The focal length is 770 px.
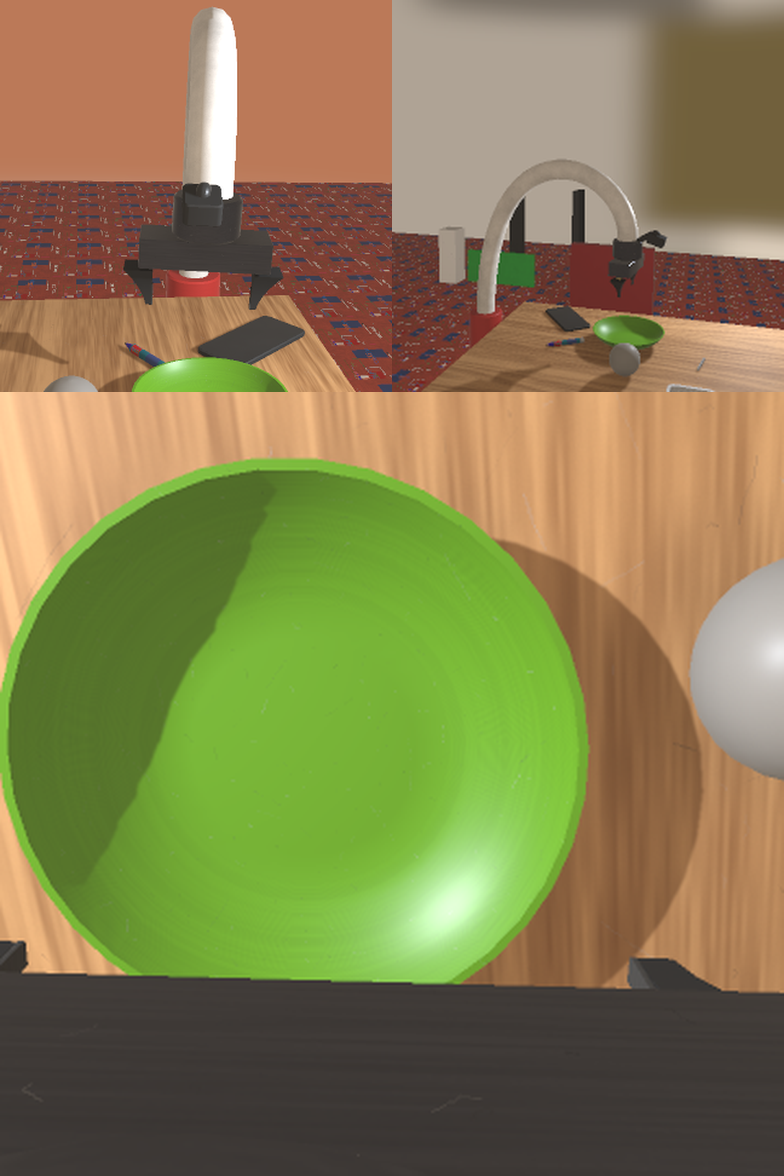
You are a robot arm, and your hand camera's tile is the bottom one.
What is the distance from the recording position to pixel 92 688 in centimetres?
24.2

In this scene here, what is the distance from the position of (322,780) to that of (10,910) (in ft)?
0.415

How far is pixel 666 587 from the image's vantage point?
25.1 centimetres

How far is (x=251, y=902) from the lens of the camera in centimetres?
27.1

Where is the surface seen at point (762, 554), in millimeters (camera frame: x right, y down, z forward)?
(120, -74, 249)

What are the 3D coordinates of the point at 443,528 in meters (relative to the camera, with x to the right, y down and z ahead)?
(0.014, -0.072, 0.216)

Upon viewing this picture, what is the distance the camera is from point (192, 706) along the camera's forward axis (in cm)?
25.5

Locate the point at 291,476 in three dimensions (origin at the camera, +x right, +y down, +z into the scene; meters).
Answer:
(-0.028, -0.084, 0.210)

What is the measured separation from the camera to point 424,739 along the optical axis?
260 mm

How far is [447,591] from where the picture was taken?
23.4 cm

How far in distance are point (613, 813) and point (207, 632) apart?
0.499 feet

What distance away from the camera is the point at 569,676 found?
0.225 meters

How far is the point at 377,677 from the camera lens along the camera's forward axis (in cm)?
25.4

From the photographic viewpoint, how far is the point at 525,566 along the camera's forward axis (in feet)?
0.815
